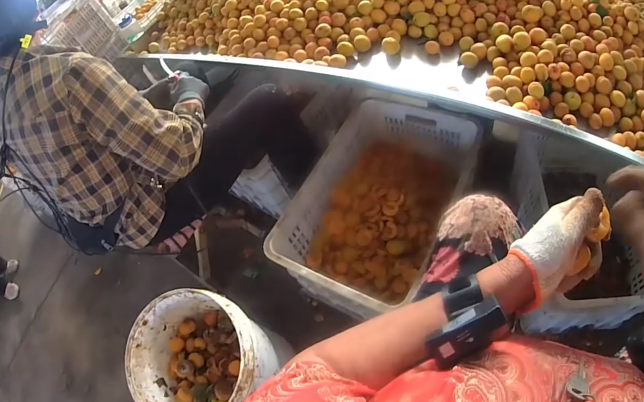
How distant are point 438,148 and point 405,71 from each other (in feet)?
0.779

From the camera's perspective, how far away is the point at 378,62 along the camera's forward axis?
3.022 feet

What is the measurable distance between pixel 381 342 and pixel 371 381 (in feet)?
0.123

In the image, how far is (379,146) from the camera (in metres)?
1.054

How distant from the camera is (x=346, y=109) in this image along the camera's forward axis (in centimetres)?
114.4

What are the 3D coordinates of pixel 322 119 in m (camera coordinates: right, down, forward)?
(0.005, -0.255, 1.073)

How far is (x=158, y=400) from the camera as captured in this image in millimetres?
621

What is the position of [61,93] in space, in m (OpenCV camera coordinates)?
(-0.435, -0.185, 0.449)

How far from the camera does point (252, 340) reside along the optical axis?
61.9cm

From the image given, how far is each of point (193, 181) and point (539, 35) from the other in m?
0.878

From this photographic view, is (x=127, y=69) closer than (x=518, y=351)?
No

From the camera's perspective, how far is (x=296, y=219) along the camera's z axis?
830 millimetres

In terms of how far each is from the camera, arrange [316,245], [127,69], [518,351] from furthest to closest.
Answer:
1. [127,69]
2. [316,245]
3. [518,351]

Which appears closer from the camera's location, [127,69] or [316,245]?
[316,245]

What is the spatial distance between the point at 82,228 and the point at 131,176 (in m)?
0.198

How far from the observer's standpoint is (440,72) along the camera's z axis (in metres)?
0.872

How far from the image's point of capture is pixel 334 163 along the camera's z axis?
902mm

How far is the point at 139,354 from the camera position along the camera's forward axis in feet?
2.166

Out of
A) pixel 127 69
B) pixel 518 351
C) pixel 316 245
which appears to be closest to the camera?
pixel 518 351

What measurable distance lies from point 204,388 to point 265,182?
0.587 m

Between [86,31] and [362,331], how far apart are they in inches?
67.28

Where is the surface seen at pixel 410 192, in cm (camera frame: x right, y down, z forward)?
(25.5, -2.4, 98.1)
